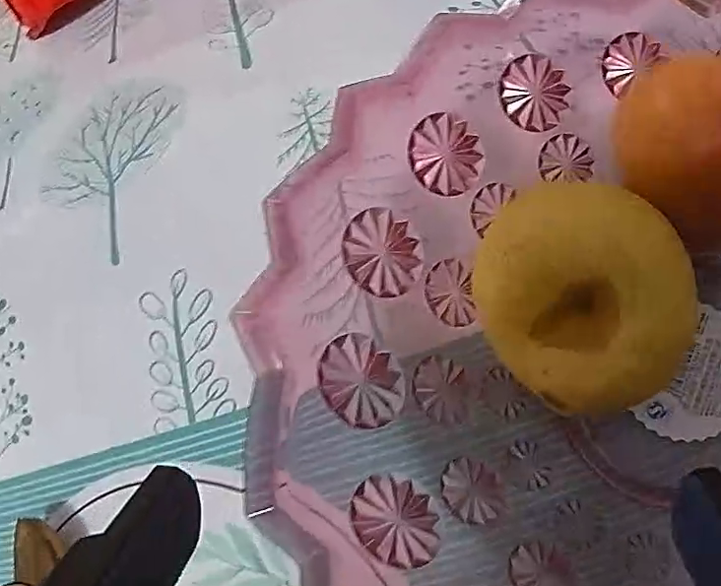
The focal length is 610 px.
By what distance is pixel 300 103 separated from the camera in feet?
0.94

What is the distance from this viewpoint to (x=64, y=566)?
7.8 cm

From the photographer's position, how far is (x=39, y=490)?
23.8 cm

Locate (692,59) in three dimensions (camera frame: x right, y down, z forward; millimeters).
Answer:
(96, -71, 150)

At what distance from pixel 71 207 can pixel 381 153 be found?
0.19m

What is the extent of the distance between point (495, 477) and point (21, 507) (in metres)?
0.21

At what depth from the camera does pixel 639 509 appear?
17.9cm

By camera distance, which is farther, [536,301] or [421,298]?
[421,298]

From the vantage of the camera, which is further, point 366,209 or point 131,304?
point 131,304

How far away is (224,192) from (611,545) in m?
0.22

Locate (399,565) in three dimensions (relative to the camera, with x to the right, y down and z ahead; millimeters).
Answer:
(9, 71, 147)

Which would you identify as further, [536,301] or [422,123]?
[422,123]

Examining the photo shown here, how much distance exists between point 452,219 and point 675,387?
0.323 feet

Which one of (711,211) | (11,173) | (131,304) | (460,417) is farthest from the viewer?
(11,173)

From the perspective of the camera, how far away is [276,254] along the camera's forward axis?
174 mm

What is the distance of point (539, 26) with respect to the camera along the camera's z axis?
0.20 metres

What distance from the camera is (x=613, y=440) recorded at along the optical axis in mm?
191

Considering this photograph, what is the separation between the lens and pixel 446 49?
19.6cm

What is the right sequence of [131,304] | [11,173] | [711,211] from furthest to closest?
[11,173] → [131,304] → [711,211]

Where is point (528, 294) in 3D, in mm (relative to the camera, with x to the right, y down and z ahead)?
(46, 0, 160)

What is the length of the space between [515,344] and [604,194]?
49 millimetres

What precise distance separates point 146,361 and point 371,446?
0.413ft

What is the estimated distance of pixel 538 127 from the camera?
0.687 ft
